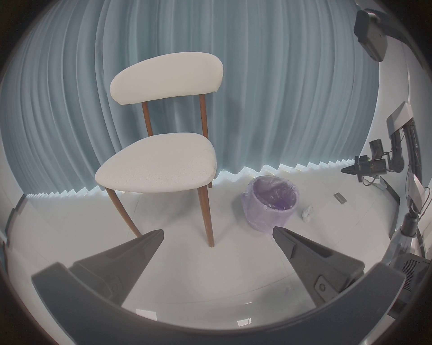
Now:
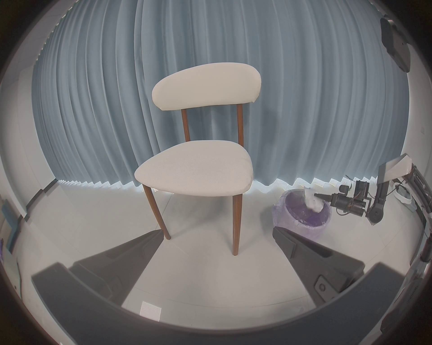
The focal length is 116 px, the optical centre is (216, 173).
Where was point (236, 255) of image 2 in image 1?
[213, 247]
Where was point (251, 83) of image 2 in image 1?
[212, 72]
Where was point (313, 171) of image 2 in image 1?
[279, 158]
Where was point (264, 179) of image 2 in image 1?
[232, 168]
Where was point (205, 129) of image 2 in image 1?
[168, 123]
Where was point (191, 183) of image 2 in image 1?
[153, 180]
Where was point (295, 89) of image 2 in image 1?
[259, 80]
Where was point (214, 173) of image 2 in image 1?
[176, 167]
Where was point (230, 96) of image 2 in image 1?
[191, 86]
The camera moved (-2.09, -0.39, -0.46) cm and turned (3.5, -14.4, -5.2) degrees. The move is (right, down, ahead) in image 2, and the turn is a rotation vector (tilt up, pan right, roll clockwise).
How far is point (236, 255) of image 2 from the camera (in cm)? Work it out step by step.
Match in image 1: (213, 247)
Lens distortion: too large to triangulate
Estimated depth: about 50.3 cm
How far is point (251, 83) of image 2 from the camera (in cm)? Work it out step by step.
Match in image 1: (212, 72)
Lens distortion: too large to triangulate
Estimated depth: about 34.7 cm
